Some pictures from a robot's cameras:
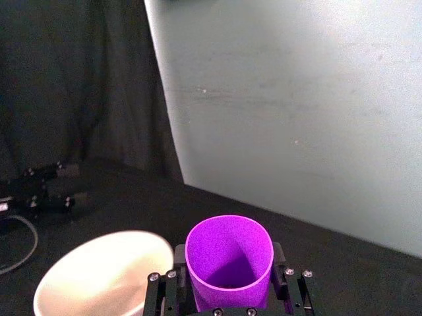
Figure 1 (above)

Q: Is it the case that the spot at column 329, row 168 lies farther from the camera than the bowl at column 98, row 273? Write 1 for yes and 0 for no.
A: 1
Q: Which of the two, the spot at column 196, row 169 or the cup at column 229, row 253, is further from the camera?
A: The spot at column 196, row 169.
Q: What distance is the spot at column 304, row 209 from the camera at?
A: Its depth is about 30.4 in.
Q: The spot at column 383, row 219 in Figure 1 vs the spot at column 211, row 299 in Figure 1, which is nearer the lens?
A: The spot at column 211, row 299 in Figure 1 is closer to the camera.
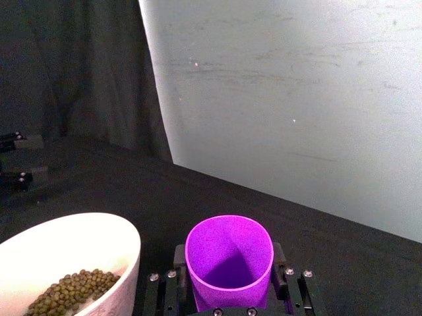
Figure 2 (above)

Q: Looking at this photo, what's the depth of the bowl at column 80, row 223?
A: The camera is 10.3 in from the bowl at column 80, row 223.
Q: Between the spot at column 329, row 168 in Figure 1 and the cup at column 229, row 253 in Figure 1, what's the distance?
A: I get 23.4 in.
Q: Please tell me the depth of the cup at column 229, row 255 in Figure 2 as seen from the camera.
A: The depth is 6.7 in.
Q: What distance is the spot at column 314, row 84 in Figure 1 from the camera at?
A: Around 25.0 in.
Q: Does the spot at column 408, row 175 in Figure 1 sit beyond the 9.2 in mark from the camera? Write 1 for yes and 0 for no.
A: 1
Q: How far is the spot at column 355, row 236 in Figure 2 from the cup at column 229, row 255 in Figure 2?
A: Close to 8.8 in.
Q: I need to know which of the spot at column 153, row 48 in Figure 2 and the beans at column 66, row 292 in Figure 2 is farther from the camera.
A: The more distant is the spot at column 153, row 48 in Figure 2.
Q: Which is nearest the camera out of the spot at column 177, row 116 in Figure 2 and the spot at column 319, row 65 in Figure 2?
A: The nearer one is the spot at column 319, row 65 in Figure 2.
